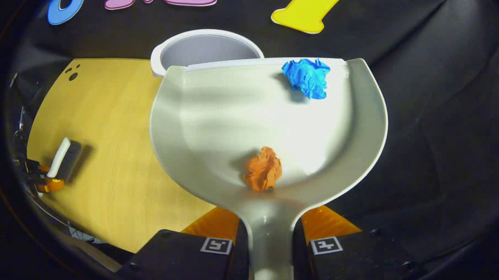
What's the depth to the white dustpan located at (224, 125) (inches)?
6.5 inches
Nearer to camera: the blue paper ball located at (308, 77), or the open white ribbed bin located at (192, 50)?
the blue paper ball
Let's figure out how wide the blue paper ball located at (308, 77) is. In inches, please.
1.5 inches
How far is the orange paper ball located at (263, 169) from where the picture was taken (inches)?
5.6 inches
